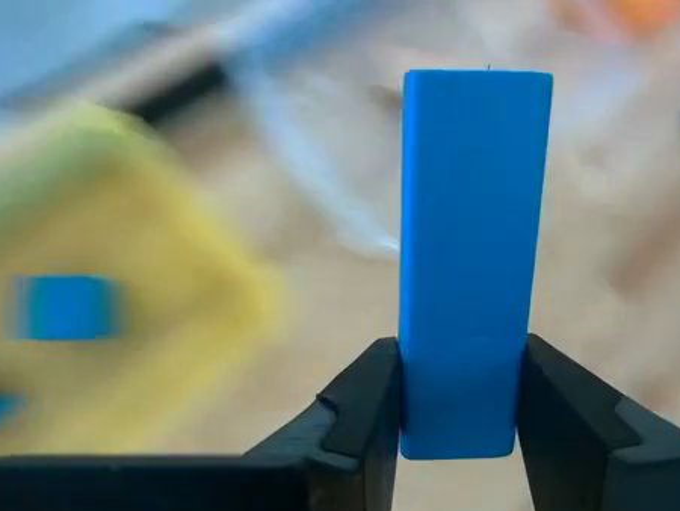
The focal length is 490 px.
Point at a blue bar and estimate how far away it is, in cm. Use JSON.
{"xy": [475, 111], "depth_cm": 8.6}
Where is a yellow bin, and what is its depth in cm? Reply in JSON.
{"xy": [85, 206], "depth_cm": 25.5}
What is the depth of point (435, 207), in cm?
9.0
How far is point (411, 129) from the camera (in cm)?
8.7
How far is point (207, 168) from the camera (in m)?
0.279
